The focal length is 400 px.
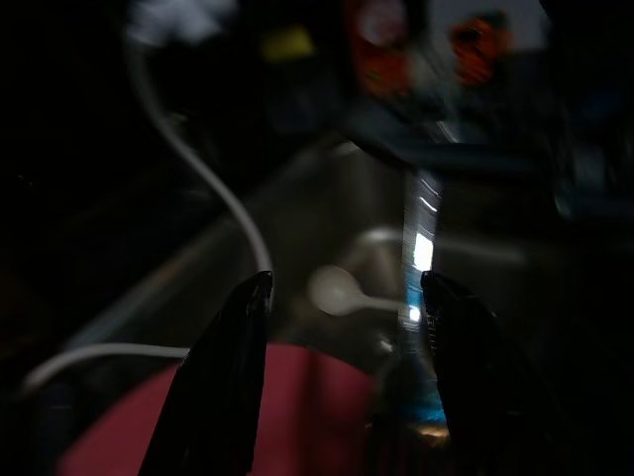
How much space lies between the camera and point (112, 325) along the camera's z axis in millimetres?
393

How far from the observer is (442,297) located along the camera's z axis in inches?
3.79

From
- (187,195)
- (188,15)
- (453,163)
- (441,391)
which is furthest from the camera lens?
(187,195)

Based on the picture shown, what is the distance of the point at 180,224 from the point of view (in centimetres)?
49.6

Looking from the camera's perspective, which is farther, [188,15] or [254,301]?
[188,15]

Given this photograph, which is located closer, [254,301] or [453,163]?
[254,301]

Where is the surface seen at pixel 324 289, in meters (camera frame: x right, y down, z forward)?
(0.005, 0.074, 0.638)

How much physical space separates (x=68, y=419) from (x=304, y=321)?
346 mm

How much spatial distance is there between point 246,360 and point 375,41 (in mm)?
633

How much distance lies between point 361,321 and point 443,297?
50.9cm

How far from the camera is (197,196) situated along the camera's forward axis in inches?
20.78

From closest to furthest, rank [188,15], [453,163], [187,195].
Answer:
1. [453,163]
2. [188,15]
3. [187,195]

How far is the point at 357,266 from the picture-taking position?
25.82 inches

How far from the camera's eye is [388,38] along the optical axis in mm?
607

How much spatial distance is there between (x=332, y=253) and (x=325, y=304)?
0.283 ft

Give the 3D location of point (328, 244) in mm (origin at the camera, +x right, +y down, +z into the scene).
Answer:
(11, 2, 650)

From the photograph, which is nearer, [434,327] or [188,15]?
[434,327]

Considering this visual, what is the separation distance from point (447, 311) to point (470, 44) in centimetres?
60.8

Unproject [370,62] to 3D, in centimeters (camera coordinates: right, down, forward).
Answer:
(7.8, -28.5, 62.4)

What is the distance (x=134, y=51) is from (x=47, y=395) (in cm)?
29.5

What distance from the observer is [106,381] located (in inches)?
14.02

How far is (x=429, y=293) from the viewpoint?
0.102m

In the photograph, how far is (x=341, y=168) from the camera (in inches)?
24.38
